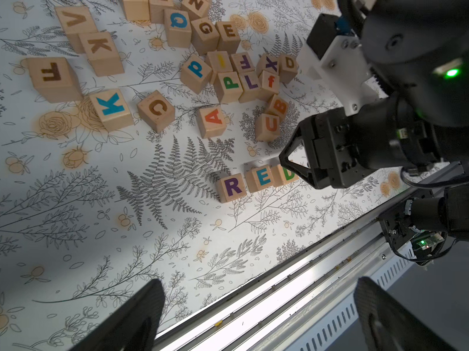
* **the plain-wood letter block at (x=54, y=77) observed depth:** 20 centimeters.
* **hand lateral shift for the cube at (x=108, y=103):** Left: 16 centimeters.
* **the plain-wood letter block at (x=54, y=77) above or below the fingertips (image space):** Above.
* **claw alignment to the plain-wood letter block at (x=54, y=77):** Left: 20 centimeters / up: 8 centimeters.
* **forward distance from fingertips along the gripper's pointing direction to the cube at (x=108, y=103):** 16 centimeters.
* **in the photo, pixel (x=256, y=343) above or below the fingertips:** Below.
